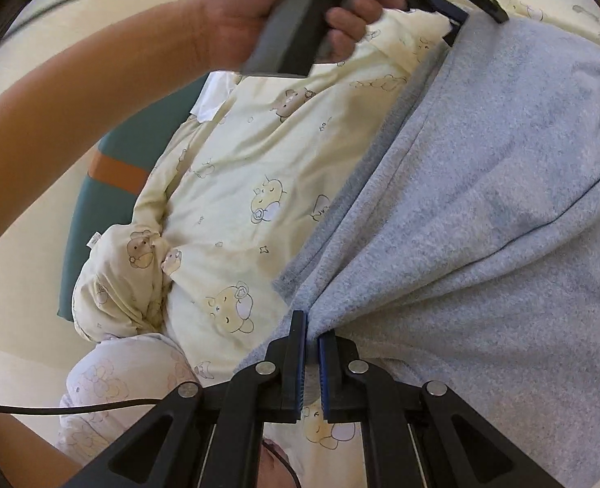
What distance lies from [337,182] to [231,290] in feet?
0.493

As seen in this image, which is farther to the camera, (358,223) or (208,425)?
(358,223)

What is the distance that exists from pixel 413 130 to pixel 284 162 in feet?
0.493

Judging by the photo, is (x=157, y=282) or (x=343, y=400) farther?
(x=157, y=282)

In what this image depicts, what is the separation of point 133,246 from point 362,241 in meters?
0.304

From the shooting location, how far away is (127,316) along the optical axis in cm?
28.7

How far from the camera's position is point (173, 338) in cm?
30.3

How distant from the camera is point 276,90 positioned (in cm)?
30.2

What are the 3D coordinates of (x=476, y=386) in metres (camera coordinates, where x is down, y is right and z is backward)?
(0.092, 0.113, -0.112)

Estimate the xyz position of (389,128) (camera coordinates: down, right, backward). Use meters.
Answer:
(-0.082, 0.062, -0.157)

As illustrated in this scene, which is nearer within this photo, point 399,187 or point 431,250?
point 431,250

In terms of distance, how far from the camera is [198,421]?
0.061 meters

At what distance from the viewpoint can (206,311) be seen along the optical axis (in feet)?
0.872

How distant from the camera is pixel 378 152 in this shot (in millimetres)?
158

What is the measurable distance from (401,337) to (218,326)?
193 millimetres

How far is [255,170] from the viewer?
0.286 m

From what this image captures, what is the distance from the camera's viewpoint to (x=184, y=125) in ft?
1.411
